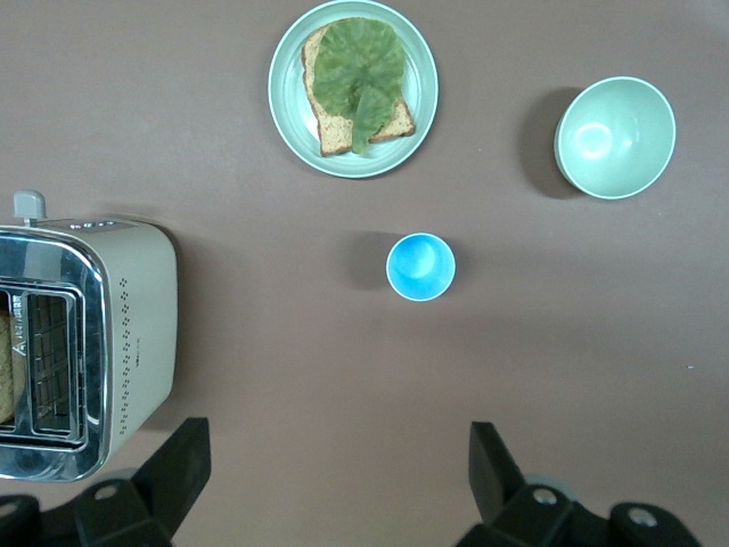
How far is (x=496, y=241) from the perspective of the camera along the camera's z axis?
574mm

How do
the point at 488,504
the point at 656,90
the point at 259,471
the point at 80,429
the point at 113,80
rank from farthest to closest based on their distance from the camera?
1. the point at 259,471
2. the point at 113,80
3. the point at 656,90
4. the point at 80,429
5. the point at 488,504

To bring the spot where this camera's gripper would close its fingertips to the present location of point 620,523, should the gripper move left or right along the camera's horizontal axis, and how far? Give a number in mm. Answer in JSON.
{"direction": "right", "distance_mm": 65}

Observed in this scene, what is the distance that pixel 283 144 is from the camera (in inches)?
21.53

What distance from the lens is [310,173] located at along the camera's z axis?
0.554 metres

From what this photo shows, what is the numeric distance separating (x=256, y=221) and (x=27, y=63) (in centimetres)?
32.5

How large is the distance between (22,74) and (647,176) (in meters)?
0.755

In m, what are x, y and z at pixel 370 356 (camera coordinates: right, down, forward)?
(0.004, 0.105, 0.601)

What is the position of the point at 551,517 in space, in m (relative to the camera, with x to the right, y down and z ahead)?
(0.041, 0.053, 0.097)

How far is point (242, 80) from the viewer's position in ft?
1.744

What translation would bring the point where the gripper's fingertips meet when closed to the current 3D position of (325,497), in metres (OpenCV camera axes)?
(-0.052, 0.257, 0.476)

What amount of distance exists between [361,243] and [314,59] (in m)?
0.223

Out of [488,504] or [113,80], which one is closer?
[488,504]

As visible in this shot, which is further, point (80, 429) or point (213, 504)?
point (213, 504)

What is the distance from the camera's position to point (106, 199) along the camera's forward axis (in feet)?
1.822

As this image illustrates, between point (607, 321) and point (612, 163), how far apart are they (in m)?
0.210

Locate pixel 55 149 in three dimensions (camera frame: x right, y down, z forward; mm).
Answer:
(-388, -160, 543)

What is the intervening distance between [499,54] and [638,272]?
13.25 inches

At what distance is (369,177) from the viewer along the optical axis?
0.556 m

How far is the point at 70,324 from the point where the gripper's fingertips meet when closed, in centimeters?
35.8

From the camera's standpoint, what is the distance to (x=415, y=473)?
63.4 centimetres

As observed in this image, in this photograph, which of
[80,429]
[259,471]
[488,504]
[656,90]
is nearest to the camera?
[488,504]

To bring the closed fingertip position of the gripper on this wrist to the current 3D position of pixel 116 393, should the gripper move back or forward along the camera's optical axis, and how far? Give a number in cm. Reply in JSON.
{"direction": "forward", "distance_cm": 26.8}

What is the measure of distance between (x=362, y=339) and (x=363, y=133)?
0.263 m

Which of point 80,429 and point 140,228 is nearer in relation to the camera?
point 80,429

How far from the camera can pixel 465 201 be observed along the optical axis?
1.851 ft

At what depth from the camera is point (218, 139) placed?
21.43 inches
